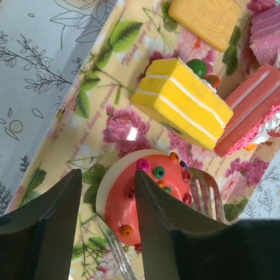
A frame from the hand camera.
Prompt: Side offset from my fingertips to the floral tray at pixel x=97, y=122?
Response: Left by 0.007 meters.

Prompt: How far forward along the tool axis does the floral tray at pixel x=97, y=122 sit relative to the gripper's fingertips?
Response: 0.032 meters.

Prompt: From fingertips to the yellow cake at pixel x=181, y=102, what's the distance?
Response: 0.062 meters.

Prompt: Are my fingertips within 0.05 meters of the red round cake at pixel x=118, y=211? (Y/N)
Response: Y.

